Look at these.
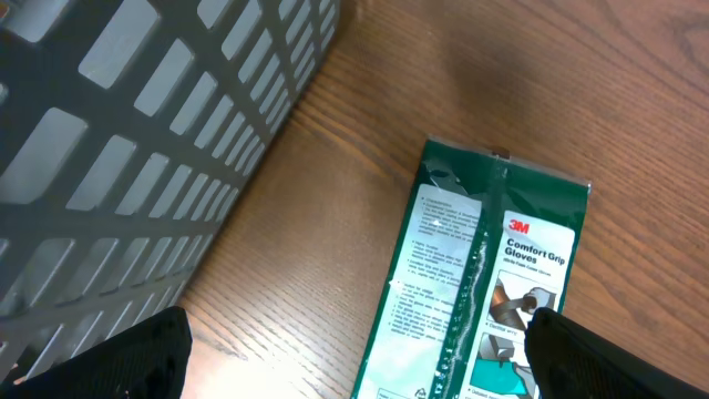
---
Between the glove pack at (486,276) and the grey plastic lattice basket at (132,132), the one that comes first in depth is the grey plastic lattice basket.
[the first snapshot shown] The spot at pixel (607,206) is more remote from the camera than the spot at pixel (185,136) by 5.5in.
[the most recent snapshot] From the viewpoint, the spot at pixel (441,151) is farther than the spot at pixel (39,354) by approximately 6.4in.
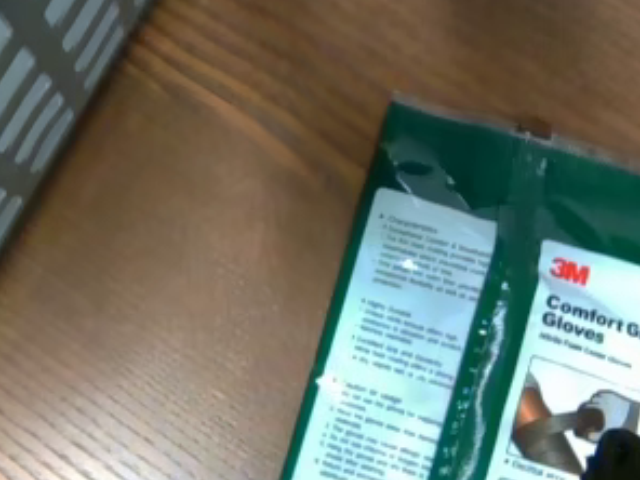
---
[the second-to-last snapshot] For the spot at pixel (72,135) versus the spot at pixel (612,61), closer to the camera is the spot at pixel (72,135).
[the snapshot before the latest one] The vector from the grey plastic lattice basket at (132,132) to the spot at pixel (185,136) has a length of 1.3in.
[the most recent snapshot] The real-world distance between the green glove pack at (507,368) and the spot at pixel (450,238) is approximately 2.2in.
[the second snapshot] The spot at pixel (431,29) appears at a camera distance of 12.3in.
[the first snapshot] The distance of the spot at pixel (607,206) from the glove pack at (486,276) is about 4.8in.
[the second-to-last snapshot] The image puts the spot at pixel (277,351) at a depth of 11.2in.
